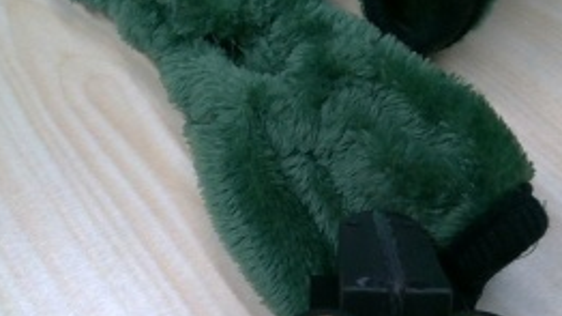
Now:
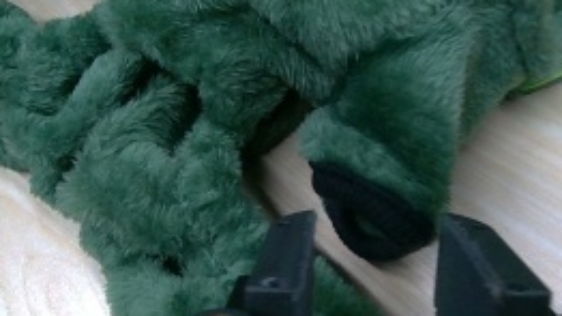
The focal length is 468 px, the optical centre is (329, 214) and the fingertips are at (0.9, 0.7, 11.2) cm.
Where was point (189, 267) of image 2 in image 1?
[248, 56]
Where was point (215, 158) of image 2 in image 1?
out of view
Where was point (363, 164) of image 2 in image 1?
out of view
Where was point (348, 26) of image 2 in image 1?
out of view
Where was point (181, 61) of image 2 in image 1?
out of view
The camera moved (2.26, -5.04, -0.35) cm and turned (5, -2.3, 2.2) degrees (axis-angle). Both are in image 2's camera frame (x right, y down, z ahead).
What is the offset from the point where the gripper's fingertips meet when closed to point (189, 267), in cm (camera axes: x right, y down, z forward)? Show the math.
Same point in image 1: (248, 56)
Lens distortion: small
Corrected for the turn = (248, 56) rotated by (-5, 2.3, -2.2) degrees = (264, 104)
Shift in y = 104 - 267 = -163 px
Pixels from centre = 104 - 214 = -110 px
Depth = (focal length × move down - pixels from centre × move ahead) / shift = (468 × (-5.04) - (-110) × (-0.35)) / (-163) = (-2358.72 - 38.5) / (-163) = -2397.22 / (-163) = 14.7 cm
Right of the camera = (x - centre x) × depth / focal length = (189 - 329) × 14.7 / 468 = -4.4 cm
Down from the camera = (y - centre y) × depth / focal length = (267 - 214) × 14.7 / 468 = 1.7 cm
Offset = (right, down, depth) - fingertips = (-4.4, 1.7, 14.7) - (0.9, 0.7, 11.2) = (-5.3, 1.0, 3.5) cm
Between the fingers? no
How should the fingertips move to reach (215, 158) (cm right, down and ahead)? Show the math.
Same point in image 1: out of view, so can't triangulate
Depth by eye ≈ 14.0 cm
Right of the camera = (x - centre x) × depth / focal length = (215 - 329) × 14.0 / 468 = -3.4 cm
Down from the camera = (y - centre y) × depth / focal length = (158 - 214) × 14.0 / 468 = -1.7 cm
Offset = (right, down, depth) - fingertips = (-3.4, -1.7, 14.0) - (0.9, 0.7, 11.2) = (-4.3, -2.4, 2.8) cm
Between the fingers? no
